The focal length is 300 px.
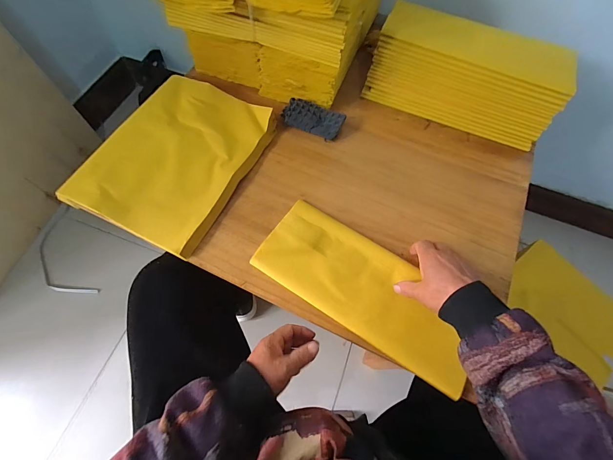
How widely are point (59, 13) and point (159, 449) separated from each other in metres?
1.166

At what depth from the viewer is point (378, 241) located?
1.542 feet

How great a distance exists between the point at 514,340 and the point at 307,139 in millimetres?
418

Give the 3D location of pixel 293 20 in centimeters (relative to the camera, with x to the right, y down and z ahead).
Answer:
(-2.0, -31.8, 45.8)

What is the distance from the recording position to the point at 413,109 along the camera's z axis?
22.45 inches

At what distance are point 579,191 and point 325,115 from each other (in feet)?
3.457

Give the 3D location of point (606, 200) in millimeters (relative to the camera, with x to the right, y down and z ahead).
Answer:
(955, -93, 961)

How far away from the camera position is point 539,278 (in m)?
0.753

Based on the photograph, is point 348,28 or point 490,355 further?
point 348,28

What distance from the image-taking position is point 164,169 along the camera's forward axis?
1.575ft

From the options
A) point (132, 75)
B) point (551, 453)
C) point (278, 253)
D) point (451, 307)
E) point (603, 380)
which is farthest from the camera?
point (132, 75)

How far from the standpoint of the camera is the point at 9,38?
0.749m

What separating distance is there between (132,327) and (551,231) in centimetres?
127.2

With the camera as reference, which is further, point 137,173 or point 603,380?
point 603,380

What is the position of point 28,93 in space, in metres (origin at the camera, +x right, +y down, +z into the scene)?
(-0.767, -0.376, 0.831)

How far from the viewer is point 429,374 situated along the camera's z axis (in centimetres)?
38.3

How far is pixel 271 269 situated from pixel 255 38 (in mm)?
387

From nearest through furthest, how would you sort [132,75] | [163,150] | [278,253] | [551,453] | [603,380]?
1. [551,453]
2. [278,253]
3. [163,150]
4. [603,380]
5. [132,75]

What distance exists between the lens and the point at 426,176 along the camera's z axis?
520 mm

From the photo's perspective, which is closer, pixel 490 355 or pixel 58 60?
pixel 490 355

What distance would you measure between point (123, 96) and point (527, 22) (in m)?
1.550

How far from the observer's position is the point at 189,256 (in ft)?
1.449

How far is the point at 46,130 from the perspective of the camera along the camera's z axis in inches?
35.20
